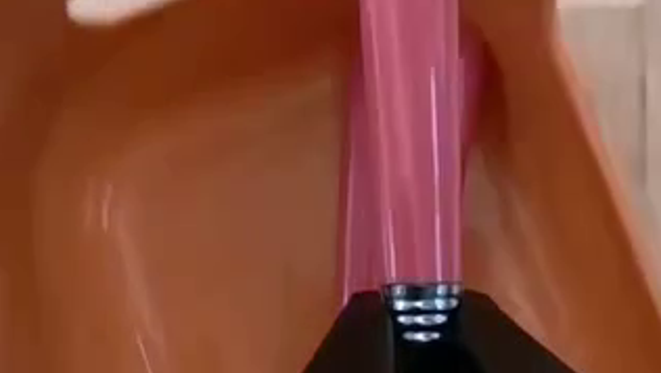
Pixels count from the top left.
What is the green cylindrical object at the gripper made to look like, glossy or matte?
It is pink, and glossy.
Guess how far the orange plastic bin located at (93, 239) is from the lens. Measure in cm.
19.7
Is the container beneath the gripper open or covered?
The container is open at the top.
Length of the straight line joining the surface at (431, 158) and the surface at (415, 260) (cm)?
1.5
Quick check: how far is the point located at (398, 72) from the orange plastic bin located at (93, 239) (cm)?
13.2
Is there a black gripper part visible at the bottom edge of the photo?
Yes, there is.
